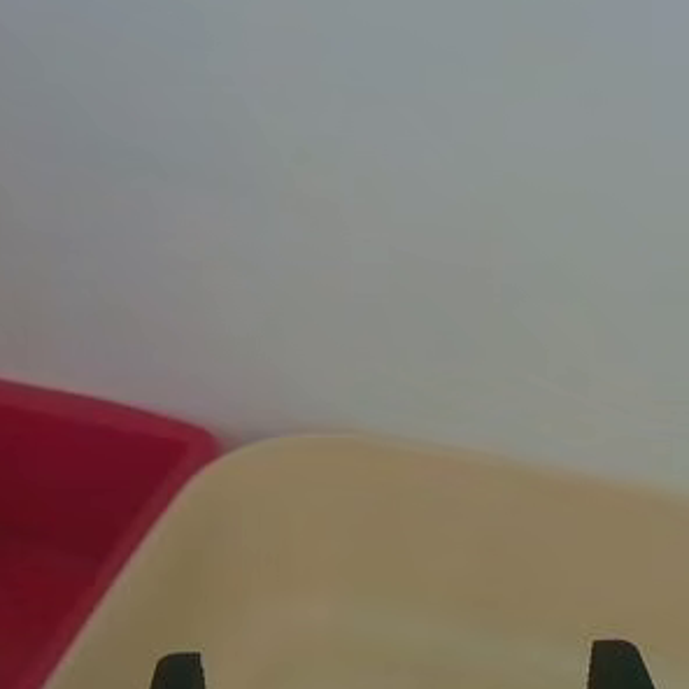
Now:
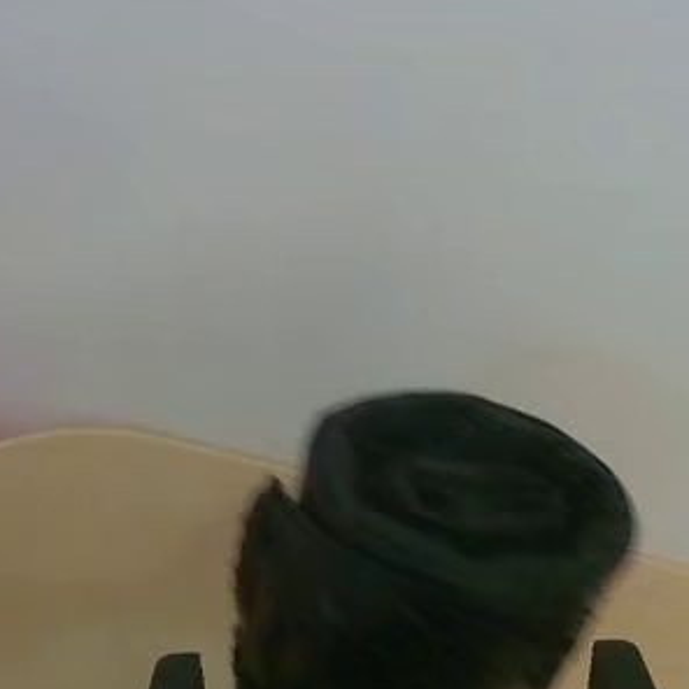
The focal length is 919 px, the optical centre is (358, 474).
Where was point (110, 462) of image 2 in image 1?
[341, 459]
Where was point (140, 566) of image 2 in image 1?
[361, 547]
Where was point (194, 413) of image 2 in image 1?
[401, 422]
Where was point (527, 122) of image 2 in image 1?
[652, 172]
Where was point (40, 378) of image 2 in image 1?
[282, 403]
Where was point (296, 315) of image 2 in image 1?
[481, 335]
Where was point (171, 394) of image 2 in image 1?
[383, 408]
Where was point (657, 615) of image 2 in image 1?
out of view
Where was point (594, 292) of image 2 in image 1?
out of view
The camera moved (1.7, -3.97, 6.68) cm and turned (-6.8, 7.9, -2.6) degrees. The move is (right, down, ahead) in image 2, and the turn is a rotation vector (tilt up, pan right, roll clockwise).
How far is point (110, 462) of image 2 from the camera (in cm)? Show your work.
In image 1: (341, 459)
Lens distortion: small
With the camera's turn undone = (341, 459) rotated by (6.8, -7.9, 2.6) degrees = (215, 344)
Parallax in y = 344 − 462 = -118 px
Pixels from centre = 344 − 474 = -130 px
Depth = (focal length × move down − pixels from centre × move ahead) ÷ parallax = (919 × (-3.97) − (-130) × 6.68) ÷ (-118) = (-3648.43 − (-868.4)) ÷ (-118) = -2780.03 ÷ (-118) = 23.6 cm
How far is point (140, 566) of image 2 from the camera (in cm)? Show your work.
In image 1: (361, 547)
Lens distortion: small
With the camera's turn undone = (361, 547) rotated by (6.8, -7.9, 2.6) degrees = (233, 435)
Parallax in y = 435 − 566 = -131 px
Pixels from centre = 435 − 474 = -39 px
Depth = (focal length × move down − pixels from centre × move ahead) ÷ parallax = (919 × (-3.97) − (-39) × 6.68) ÷ (-131) = (-3648.43 − (-260.52)) ÷ (-131) = -3387.91 ÷ (-131) = 25.9 cm
